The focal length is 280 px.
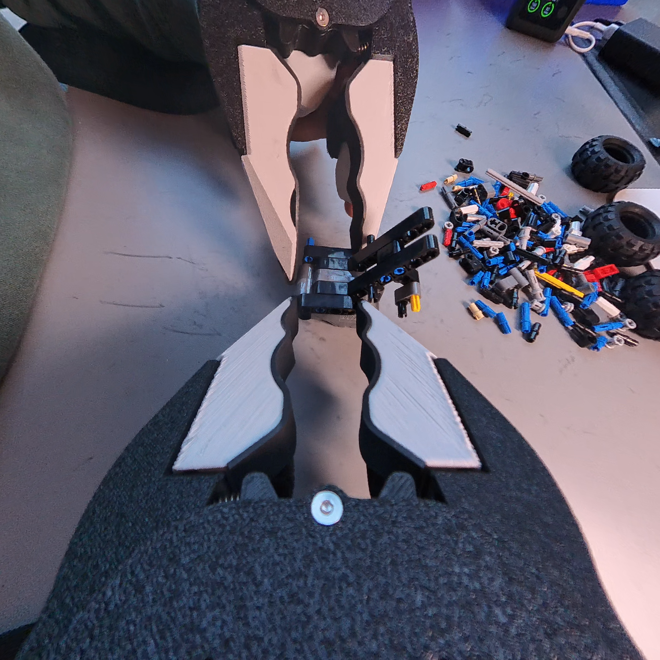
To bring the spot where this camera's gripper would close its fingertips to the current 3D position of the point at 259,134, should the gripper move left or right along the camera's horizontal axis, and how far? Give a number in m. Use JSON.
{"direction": "left", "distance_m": 0.033}

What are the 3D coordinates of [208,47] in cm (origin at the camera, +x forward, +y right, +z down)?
(11.6, -5.1, -11.8)

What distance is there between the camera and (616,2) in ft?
1.466

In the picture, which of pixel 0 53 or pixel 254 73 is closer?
pixel 254 73

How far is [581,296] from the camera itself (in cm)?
20.4

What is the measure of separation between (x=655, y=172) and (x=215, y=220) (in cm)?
43.9

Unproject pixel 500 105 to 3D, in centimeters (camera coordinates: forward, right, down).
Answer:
(30.5, 18.8, -24.7)

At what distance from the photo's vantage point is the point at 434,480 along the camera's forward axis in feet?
0.201

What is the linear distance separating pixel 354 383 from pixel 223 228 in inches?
5.73

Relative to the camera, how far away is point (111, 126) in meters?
0.227

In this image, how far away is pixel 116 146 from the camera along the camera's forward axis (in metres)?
0.220

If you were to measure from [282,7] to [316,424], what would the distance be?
193mm

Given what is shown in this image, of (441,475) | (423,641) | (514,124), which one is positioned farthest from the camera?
(514,124)

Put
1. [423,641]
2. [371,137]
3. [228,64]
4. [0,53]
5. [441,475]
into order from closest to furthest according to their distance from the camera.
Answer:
[423,641] < [441,475] < [228,64] < [371,137] < [0,53]

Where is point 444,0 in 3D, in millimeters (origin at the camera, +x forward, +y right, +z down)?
(387, 161, -461)

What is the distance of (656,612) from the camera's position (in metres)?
0.142

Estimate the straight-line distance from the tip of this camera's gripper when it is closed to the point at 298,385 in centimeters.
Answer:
5.3

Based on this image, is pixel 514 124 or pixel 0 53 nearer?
pixel 0 53

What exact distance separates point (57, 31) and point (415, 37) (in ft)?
0.989

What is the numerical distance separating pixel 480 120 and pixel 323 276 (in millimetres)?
287

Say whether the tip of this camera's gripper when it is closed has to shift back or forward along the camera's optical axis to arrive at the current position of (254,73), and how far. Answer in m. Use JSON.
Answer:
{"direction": "back", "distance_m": 0.031}

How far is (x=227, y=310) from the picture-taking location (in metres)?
0.179

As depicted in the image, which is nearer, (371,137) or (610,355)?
(371,137)

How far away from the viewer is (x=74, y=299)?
17.0 cm

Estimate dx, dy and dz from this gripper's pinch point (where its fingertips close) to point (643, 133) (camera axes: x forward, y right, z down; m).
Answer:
(0.162, 0.356, -0.209)

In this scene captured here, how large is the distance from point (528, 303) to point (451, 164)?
0.492ft

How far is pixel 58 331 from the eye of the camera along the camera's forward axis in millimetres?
162
